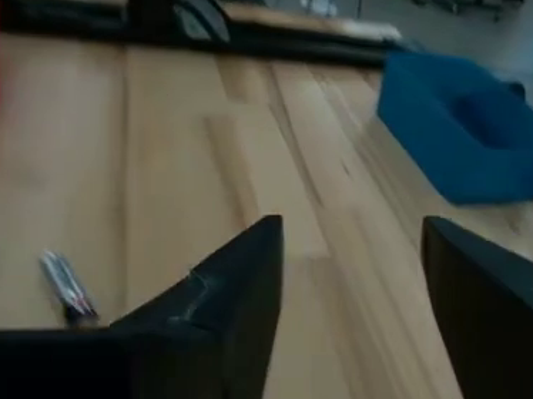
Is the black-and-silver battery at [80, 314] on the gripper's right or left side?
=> Left.
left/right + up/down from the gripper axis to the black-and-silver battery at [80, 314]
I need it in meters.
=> 0.126 meters to the left, 0.100 meters down.
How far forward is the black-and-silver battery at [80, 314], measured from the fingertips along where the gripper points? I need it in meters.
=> 0.094 meters.
